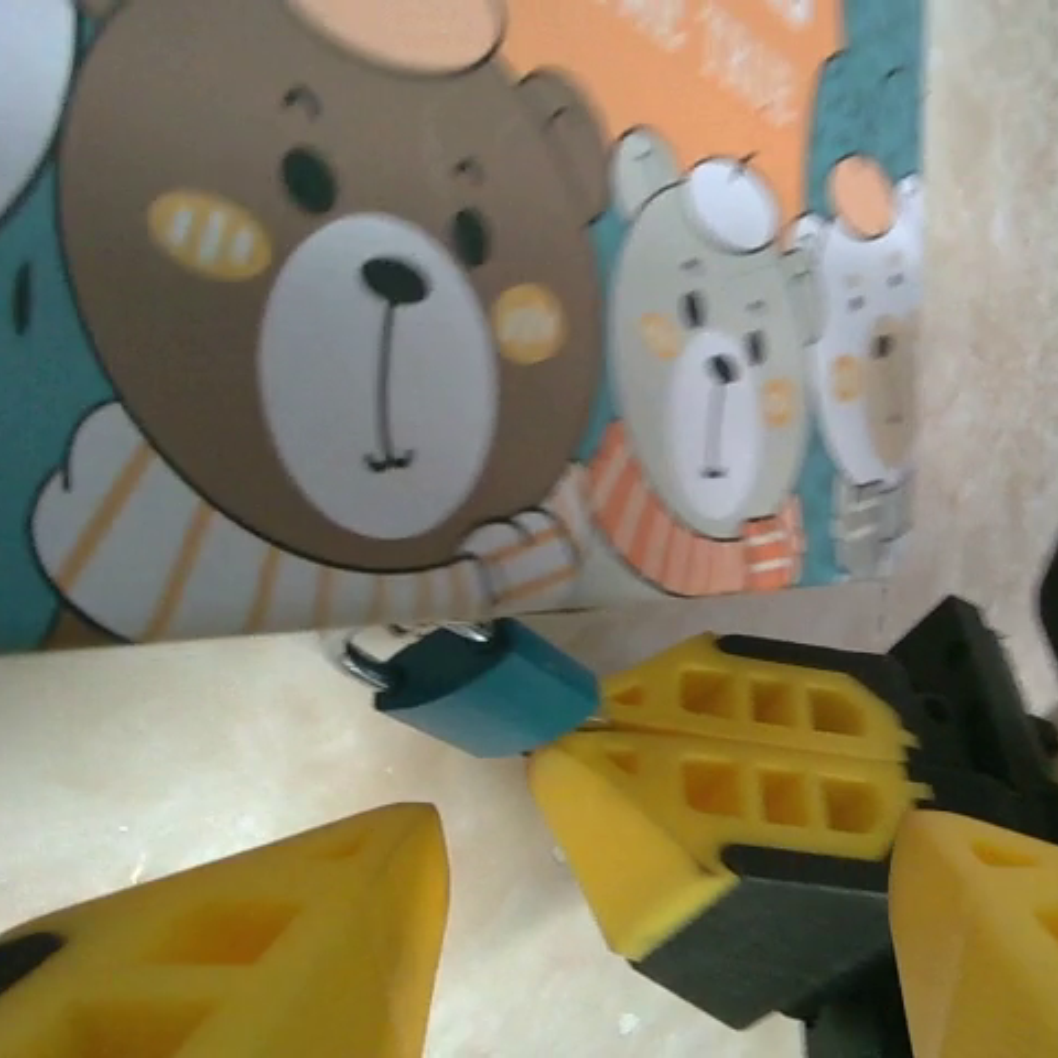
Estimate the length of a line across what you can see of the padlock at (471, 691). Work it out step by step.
Actual size ≈ 3.2 cm
Edge pixels: (376, 703), (595, 677)
Size in the image = √((595 − 376)² + (703 − 677)²) = 221 px
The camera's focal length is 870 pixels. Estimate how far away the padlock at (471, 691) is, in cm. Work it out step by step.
Distance from the camera = focal length × actual size ÷ size in the image = 870 × 3.2 ÷ 221 = 12.6 cm
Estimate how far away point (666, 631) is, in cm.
21.9
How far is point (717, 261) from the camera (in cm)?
10.8
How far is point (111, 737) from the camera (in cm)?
12.2
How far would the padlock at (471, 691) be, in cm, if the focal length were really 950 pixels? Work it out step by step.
Distance from the camera = focal length × actual size ÷ size in the image = 950 × 3.2 ÷ 221 = 13.8 cm
